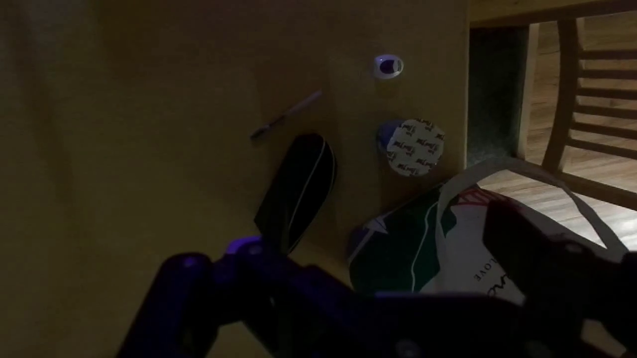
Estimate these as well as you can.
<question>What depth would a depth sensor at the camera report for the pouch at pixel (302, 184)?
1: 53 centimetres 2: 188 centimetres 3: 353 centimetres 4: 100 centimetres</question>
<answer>1</answer>
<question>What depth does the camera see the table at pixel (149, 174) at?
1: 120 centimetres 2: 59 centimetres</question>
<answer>2</answer>
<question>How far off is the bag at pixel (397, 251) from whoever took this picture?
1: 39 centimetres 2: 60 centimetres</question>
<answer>2</answer>
